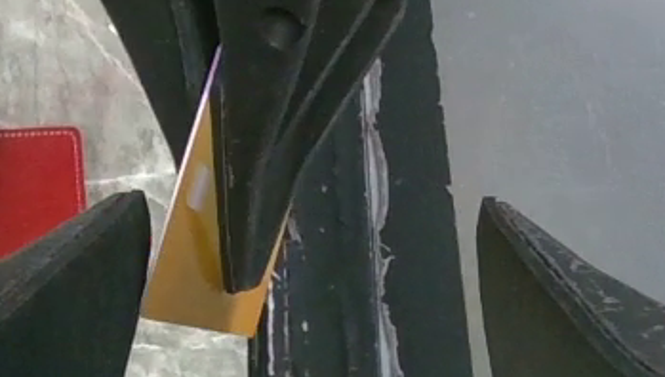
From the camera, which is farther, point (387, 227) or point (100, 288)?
point (387, 227)

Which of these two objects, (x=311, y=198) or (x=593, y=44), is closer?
(x=311, y=198)

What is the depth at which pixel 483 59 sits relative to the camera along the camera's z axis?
0.543 m

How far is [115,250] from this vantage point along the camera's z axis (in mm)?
126

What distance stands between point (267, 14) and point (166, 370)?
0.301 metres

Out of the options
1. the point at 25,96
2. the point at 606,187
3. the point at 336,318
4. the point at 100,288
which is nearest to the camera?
the point at 100,288

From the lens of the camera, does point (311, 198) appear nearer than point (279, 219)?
No

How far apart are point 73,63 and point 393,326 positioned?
0.221 meters

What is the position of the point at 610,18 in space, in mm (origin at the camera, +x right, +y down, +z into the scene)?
(210, -129, 608)

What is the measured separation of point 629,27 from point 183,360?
415mm

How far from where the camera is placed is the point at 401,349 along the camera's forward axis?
451mm

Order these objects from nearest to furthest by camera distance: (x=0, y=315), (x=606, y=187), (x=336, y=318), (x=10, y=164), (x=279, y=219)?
(x=0, y=315) → (x=279, y=219) → (x=10, y=164) → (x=336, y=318) → (x=606, y=187)

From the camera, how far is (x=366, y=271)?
0.460 meters

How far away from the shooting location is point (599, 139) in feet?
1.845

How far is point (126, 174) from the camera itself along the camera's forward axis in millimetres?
426

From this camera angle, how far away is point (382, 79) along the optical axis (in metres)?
0.501

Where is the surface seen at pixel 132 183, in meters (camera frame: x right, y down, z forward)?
(-0.103, -0.003, 0.426)

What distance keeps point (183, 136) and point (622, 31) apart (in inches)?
20.60

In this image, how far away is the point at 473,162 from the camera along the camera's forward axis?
51.2cm

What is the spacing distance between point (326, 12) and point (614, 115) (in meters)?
0.454

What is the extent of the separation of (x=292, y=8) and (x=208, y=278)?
0.073 metres

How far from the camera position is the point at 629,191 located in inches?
21.99

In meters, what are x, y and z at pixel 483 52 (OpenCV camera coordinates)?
(0.101, -0.092, 0.545)
